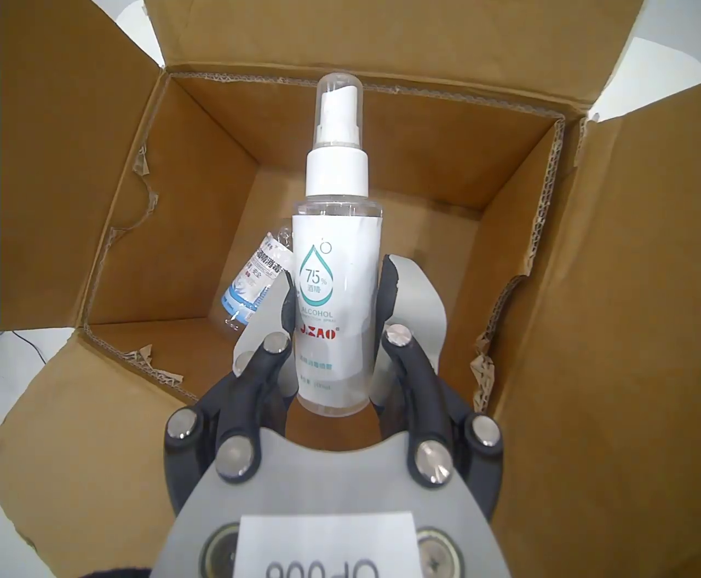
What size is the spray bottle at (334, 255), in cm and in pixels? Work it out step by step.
Real span ≈ 15.6 cm
Edges: (325, 415), (346, 74)
Span in the image = √((346 - 325)² + (415 - 74)²) = 342 px
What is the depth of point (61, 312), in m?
0.19
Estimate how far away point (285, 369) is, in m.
0.08
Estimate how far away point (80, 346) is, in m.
0.19
